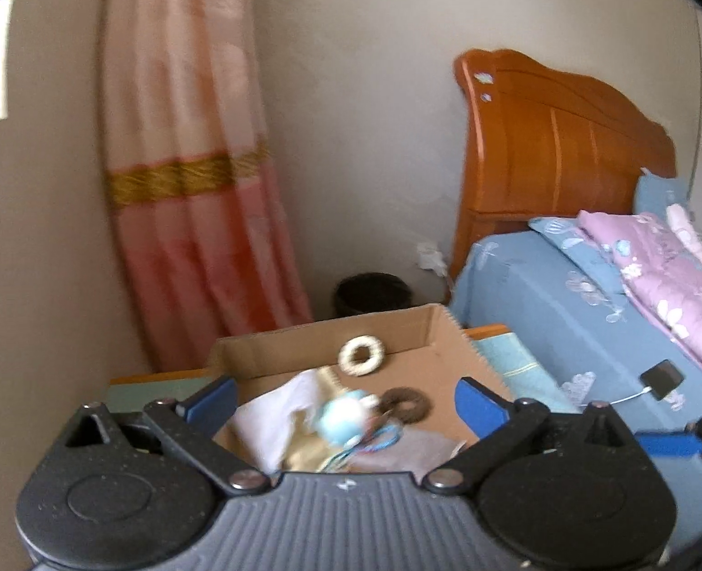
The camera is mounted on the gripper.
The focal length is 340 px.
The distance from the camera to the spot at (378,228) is 1129 mm.
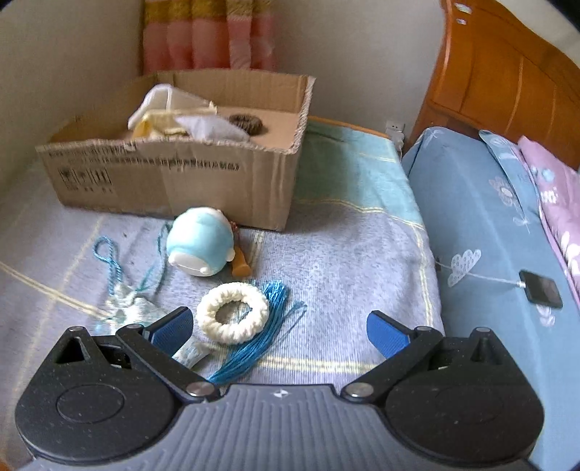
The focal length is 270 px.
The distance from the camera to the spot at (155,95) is 262 mm.
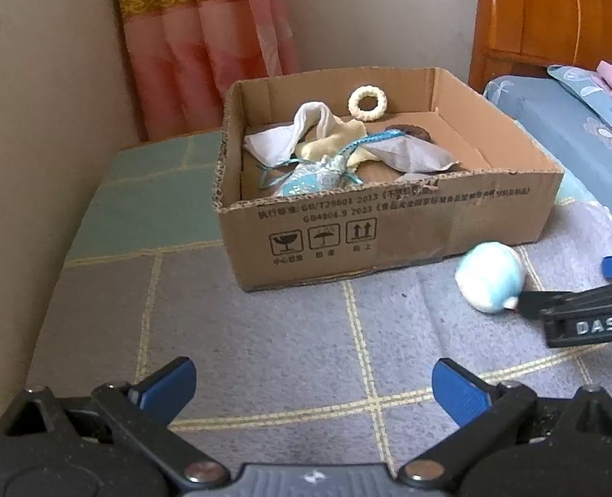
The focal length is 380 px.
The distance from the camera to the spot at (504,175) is 226 mm.
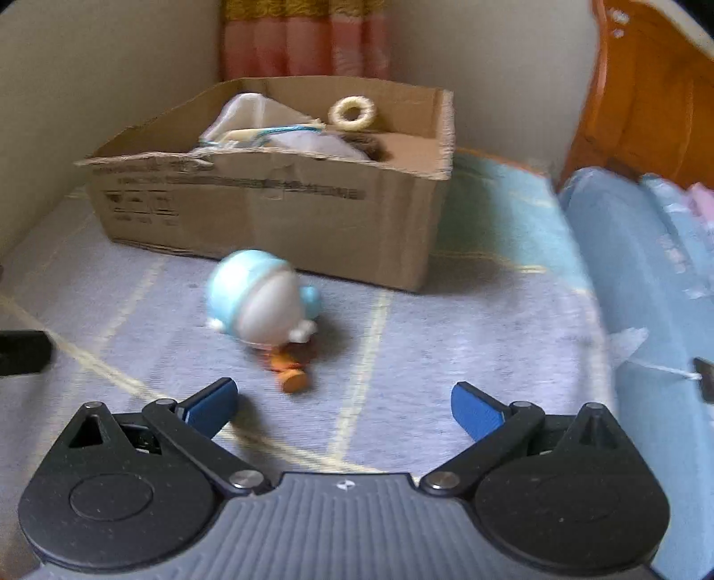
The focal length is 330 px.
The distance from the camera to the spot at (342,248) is 178 mm.
